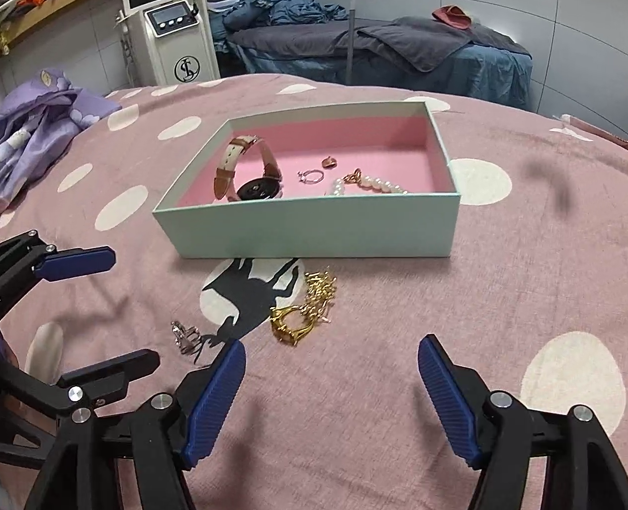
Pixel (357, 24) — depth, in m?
Looks like 1.212 m.
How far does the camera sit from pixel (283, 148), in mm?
The depth is 305 mm.
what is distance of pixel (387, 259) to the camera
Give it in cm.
Pixel (387, 259) sits about 18.8 cm away.
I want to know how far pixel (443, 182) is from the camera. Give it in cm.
Roughly 18.7 cm.
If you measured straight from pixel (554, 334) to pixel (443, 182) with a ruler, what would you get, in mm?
Looks like 120 mm.
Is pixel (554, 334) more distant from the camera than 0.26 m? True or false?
False.
